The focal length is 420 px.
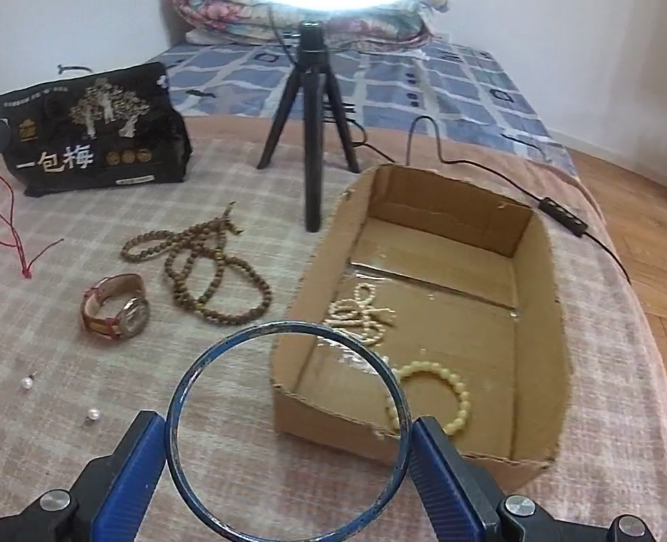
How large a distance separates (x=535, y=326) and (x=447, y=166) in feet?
0.998

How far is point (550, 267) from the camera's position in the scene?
0.309 metres

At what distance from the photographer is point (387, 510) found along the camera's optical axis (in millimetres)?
222

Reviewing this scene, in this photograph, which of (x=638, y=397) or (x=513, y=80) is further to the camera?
(x=513, y=80)

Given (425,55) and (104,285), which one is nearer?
(104,285)

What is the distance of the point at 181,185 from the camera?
1.515ft

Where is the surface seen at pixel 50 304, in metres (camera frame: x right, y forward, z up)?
(-0.250, 0.313, -0.025)

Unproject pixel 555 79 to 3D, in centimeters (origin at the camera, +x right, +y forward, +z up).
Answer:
(92.9, 143.1, 79.7)

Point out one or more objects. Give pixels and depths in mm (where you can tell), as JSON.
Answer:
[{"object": "watch", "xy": [119, 308]}, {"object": "cardboard box", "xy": [547, 325], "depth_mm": 281}, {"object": "blue bangle", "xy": [287, 434]}]

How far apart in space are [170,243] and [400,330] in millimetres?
220

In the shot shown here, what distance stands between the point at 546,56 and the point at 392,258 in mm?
1557

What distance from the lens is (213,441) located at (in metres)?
0.245

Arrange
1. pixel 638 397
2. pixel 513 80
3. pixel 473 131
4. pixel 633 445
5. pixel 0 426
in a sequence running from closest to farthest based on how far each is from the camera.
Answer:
pixel 0 426
pixel 633 445
pixel 638 397
pixel 473 131
pixel 513 80

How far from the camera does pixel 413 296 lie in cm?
34.8

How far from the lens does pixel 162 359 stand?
0.285 metres

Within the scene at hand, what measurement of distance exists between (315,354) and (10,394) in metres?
0.241

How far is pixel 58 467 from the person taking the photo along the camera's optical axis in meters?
0.211

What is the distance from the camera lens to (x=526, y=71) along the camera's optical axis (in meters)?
1.448
